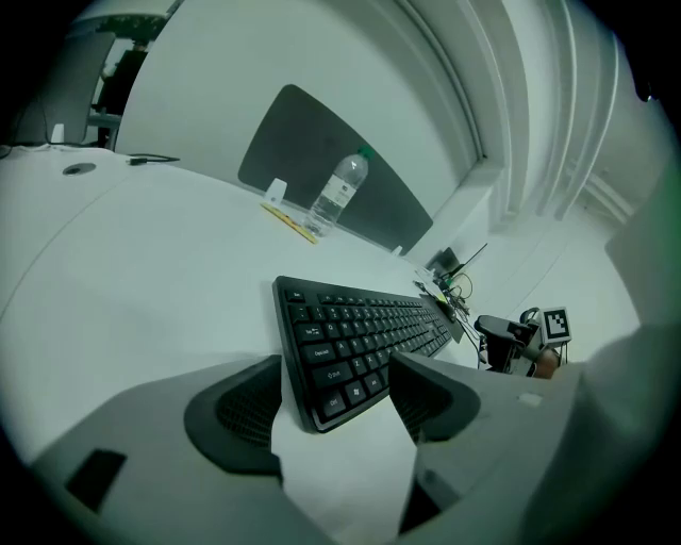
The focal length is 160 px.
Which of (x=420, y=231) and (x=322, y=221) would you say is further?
(x=420, y=231)

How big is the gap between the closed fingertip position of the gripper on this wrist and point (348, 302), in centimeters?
9.0

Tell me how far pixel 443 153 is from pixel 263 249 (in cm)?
114.2

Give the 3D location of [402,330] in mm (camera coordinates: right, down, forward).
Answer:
(95, 87, 227)

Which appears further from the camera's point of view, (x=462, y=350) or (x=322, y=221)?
(x=462, y=350)

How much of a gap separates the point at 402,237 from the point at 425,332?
0.520 m

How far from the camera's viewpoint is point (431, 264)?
1.109m

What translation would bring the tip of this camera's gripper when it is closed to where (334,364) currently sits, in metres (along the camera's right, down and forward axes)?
(-0.013, 0.022, 0.012)

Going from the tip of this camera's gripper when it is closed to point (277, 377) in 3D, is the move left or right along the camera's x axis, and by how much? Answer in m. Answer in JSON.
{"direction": "left", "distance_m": 0.046}

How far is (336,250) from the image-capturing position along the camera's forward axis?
1.207 ft

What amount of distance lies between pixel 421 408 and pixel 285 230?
31.2 cm

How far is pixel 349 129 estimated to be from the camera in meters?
0.301

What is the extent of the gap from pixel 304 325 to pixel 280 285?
0.047 metres

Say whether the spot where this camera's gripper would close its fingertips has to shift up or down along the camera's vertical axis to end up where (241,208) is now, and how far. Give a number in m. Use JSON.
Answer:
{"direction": "up", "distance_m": 0.172}

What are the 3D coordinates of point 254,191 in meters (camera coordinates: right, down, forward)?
(-0.203, -0.196, 0.332)

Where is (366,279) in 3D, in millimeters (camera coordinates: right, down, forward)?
(57, 14, 347)

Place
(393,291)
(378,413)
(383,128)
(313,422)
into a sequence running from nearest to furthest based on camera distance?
(313,422) < (378,413) < (393,291) < (383,128)

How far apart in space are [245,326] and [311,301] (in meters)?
0.068

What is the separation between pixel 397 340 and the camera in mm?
201

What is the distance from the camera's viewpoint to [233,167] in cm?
30.6

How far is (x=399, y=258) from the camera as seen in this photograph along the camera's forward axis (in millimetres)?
787

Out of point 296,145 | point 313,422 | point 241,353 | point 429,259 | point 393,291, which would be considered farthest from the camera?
point 429,259

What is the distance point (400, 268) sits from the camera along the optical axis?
0.633 meters

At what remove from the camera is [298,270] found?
0.742 ft

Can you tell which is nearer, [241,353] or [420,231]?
[241,353]

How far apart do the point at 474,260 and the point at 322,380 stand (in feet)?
4.641

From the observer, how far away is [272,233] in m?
0.258
